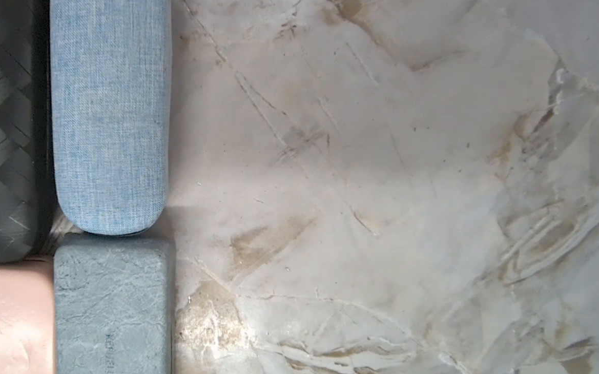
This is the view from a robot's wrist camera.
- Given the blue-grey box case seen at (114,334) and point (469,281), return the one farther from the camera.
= point (469,281)
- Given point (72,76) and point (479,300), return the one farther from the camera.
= point (479,300)
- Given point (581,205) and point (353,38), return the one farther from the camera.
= point (581,205)
